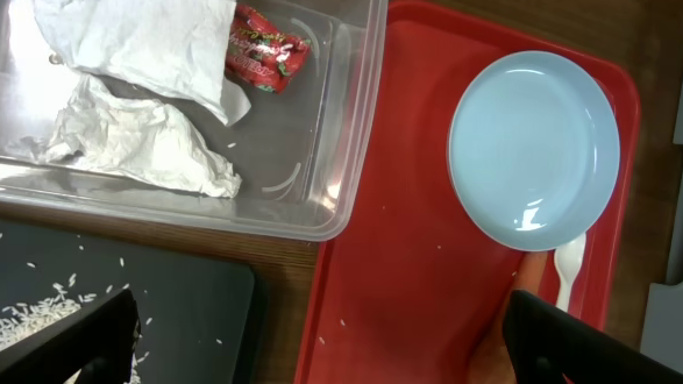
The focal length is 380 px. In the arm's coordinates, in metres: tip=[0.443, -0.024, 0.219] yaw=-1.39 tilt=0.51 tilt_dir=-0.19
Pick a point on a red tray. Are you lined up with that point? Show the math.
Red tray: pixel (414, 272)
Going straight down, the gripper lands at: (278, 237)
Offset right in the picture ≈ 0.132 m
Offset up in the picture ≈ -0.050 m
Picture right, in the arm's axes = (cos(yaw), sin(yaw)) = (cos(-1.39), sin(-1.39)) = (0.180, -0.984)
Picture up, in the arm's axes = (-sin(yaw), cos(yaw)) = (0.984, 0.180)
Move = offset right × picture right + offset up × picture up = 0.132 × (0.180, -0.984) + (-0.050) × (0.984, 0.180) = (-0.025, -0.139) m
Target = tip + move = (0.443, -0.024) + (-0.025, -0.139) = (0.418, -0.163) m
Distance to move = √((-0.025)² + (-0.139)²) = 0.141 m
Lined up (within 0.02 m)? 0.141 ≥ 0.02, so no
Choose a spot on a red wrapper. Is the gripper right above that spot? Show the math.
Red wrapper: pixel (268, 52)
Going straight down, the gripper lands at: (278, 237)
Offset right in the picture ≈ -0.003 m
Offset up in the picture ≈ 0.134 m
Picture right, in the arm's axes = (cos(yaw), sin(yaw)) = (cos(-1.39), sin(-1.39)) = (0.180, -0.984)
Picture up, in the arm's axes = (-sin(yaw), cos(yaw)) = (0.984, 0.180)
Move = offset right × picture right + offset up × picture up = -0.003 × (0.180, -0.984) + 0.134 × (0.984, 0.180) = (0.131, 0.027) m
Target = tip + move = (0.443, -0.024) + (0.131, 0.027) = (0.574, 0.003) m
Distance to move = √(0.131² + 0.027²) = 0.134 m
Lined up (within 0.02 m)? 0.134 ≥ 0.02, so no
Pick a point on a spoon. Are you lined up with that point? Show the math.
Spoon: pixel (570, 254)
Going straight down, the gripper lands at: (278, 237)
Offset right in the picture ≈ 0.294 m
Offset up in the picture ≈ -0.037 m
Picture right, in the arm's axes = (cos(yaw), sin(yaw)) = (cos(-1.39), sin(-1.39)) = (0.180, -0.984)
Picture up, in the arm's axes = (-sin(yaw), cos(yaw)) = (0.984, 0.180)
Move = offset right × picture right + offset up × picture up = 0.294 × (0.180, -0.984) + (-0.037) × (0.984, 0.180) = (0.017, -0.296) m
Target = tip + move = (0.443, -0.024) + (0.017, -0.296) = (0.460, -0.320) m
Distance to move = √(0.017² + (-0.296)²) = 0.296 m
Lined up (within 0.02 m)? 0.296 ≥ 0.02, so no
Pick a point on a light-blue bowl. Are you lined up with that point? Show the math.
Light-blue bowl: pixel (534, 146)
Going straight down, the gripper lands at: (278, 237)
Offset right in the picture ≈ 0.256 m
Offset up in the picture ≈ 0.069 m
Picture right, in the arm's axes = (cos(yaw), sin(yaw)) = (cos(-1.39), sin(-1.39)) = (0.180, -0.984)
Picture up, in the arm's axes = (-sin(yaw), cos(yaw)) = (0.984, 0.180)
Move = offset right × picture right + offset up × picture up = 0.256 × (0.180, -0.984) + 0.069 × (0.984, 0.180) = (0.114, -0.239) m
Target = tip + move = (0.443, -0.024) + (0.114, -0.239) = (0.557, -0.263) m
Distance to move = √(0.114² + (-0.239)²) = 0.265 m
Lined up (within 0.02 m)? 0.265 ≥ 0.02, so no
